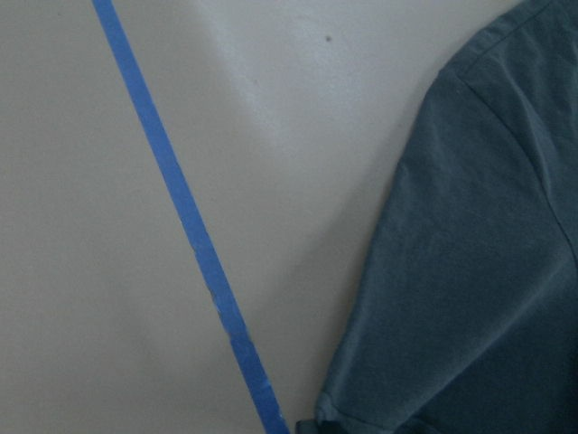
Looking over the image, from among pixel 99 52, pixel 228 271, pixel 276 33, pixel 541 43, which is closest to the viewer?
pixel 228 271

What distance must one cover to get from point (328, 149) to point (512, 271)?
12.6cm

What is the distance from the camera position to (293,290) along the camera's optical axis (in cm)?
21.3

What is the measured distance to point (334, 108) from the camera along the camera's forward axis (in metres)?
0.252

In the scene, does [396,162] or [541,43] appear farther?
[541,43]

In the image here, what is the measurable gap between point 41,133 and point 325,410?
0.195 meters

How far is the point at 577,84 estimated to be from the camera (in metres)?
0.293

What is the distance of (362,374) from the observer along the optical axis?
20.5 cm

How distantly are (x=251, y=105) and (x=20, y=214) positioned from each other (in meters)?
0.130

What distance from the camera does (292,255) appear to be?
21.9 centimetres

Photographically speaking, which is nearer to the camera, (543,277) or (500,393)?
(500,393)

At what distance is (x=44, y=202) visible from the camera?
20.2cm

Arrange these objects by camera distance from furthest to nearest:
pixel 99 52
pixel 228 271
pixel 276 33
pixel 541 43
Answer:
pixel 541 43
pixel 276 33
pixel 99 52
pixel 228 271

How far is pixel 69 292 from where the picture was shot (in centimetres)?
19.3

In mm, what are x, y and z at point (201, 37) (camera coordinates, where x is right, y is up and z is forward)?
(-52, 107, 247)

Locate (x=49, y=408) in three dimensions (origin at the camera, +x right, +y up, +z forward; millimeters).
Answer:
(-102, -80, 177)

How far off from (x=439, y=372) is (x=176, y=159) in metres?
0.175

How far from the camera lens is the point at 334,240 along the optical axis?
0.226 metres

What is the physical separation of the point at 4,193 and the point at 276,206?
0.131 meters

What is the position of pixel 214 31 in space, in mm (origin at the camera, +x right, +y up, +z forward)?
(-45, 112, 250)

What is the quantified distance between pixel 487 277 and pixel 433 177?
64mm

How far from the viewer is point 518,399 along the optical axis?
0.720 feet

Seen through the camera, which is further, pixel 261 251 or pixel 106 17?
pixel 106 17
